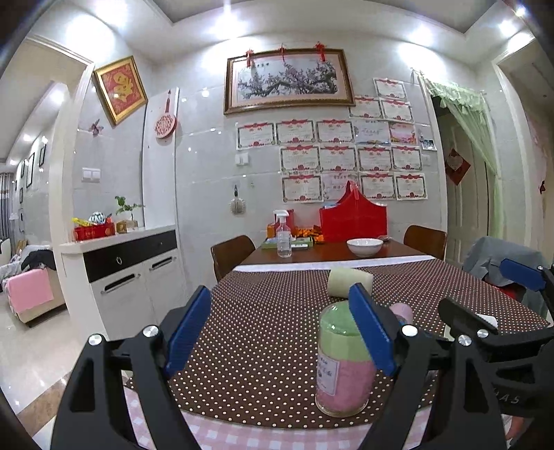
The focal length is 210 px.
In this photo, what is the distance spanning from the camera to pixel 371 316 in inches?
3.31

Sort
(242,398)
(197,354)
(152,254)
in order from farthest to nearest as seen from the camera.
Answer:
(152,254)
(197,354)
(242,398)

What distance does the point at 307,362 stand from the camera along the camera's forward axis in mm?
283

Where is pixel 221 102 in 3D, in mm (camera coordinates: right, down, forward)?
(-442, -996, 1387)

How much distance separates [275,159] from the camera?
141.3cm

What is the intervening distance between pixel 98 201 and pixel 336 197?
163.2cm

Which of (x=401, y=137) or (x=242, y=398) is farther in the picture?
(x=401, y=137)

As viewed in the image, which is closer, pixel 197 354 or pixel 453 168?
pixel 197 354

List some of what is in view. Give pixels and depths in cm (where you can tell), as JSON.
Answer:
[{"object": "green cup", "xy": [350, 282]}, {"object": "pink cup", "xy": [403, 312]}, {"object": "jar", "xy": [345, 360], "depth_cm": 16.2}]

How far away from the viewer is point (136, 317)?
0.971 metres

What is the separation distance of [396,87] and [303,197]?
1.225 m

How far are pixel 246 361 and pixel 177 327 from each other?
27.9cm

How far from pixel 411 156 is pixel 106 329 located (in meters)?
2.209

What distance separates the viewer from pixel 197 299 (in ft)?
0.318

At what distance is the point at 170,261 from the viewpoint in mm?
1410

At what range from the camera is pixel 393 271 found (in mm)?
636

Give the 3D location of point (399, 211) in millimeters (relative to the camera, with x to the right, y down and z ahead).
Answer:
(871, -146, 1366)

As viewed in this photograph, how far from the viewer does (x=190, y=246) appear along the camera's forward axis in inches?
61.17
